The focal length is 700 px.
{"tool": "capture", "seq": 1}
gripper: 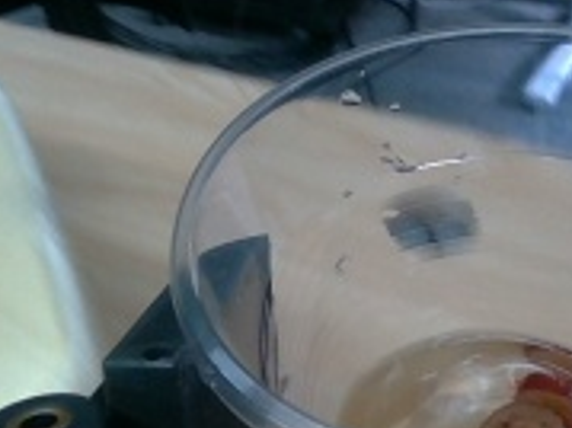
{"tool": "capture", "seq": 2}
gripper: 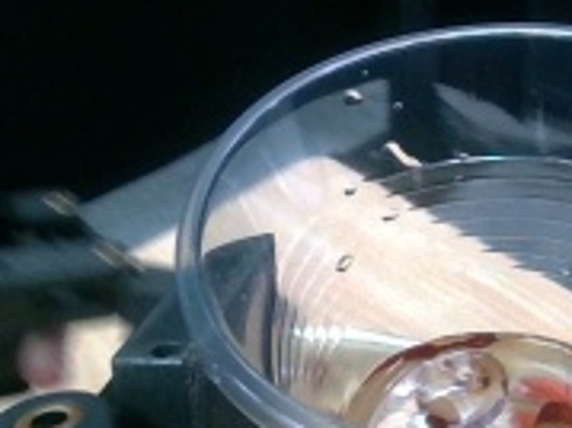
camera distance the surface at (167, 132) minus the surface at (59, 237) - 132.9 centimeters
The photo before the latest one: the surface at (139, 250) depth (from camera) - 37.4 centimeters
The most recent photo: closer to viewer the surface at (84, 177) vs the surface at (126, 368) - The surface at (126, 368)
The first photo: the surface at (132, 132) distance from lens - 46.0 centimeters
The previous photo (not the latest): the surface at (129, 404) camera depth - 7.6 centimeters
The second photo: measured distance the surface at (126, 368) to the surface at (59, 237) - 11.7 centimeters
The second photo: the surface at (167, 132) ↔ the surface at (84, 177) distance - 19.3 centimeters
